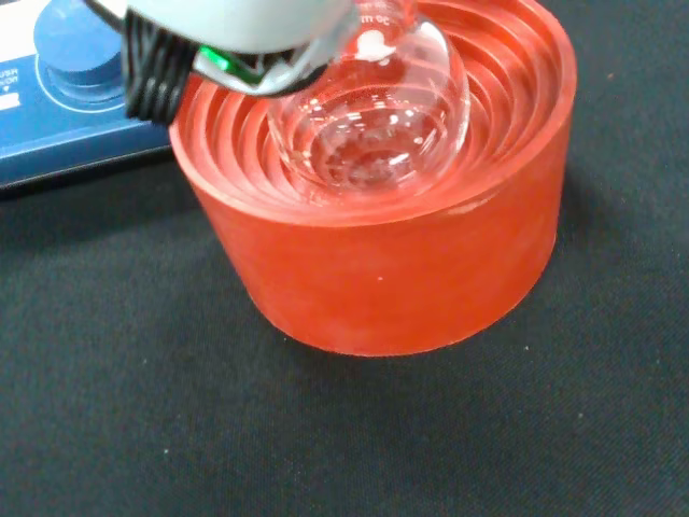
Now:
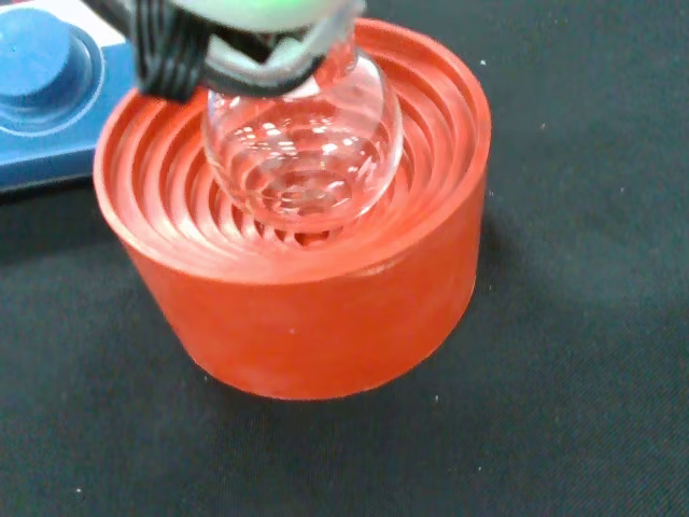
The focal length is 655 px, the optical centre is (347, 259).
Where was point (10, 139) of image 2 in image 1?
[74, 116]
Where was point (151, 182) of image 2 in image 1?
[224, 144]
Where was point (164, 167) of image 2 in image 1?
[234, 130]
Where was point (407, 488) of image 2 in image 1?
[504, 438]
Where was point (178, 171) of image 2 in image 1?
[248, 133]
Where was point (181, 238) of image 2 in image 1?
[260, 193]
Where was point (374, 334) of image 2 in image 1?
[462, 279]
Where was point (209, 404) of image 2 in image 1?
[291, 364]
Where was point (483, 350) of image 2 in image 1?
[571, 298]
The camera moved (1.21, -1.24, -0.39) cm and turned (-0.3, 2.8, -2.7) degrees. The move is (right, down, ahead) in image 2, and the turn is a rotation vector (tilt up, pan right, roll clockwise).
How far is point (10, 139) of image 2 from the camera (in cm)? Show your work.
In image 1: (74, 116)
Lens distortion: small
Without the rotation = (74, 116) rotated by (0.3, -2.8, 2.7) degrees = (43, 95)
Disparity in y = 95 - 139 = -44 px
Pixels from centre = 95 - 259 = -164 px
Depth = (focal length * move down - pixels from centre * move ahead) / disparity = (655 * (-1.24) - (-164) * (-0.39)) / (-44) = (-812.2 - 63.96) / (-44) = -876.16 / (-44) = 19.9 cm
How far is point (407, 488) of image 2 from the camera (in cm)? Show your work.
In image 1: (504, 438)
Lens distortion: small
Without the rotation = (504, 438) rotated by (0.3, -2.8, 2.7) degrees = (462, 439)
Disparity in x = 462 - 407 = 55 px
Pixels from centre = 462 - 347 = 115 px
Depth = (focal length * move right - pixels from centre * move ahead) / disparity = (655 * 1.21 - 115 * (-0.39)) / 55 = (792.55 - (-44.85)) / 55 = 837.4 / 55 = 15.2 cm
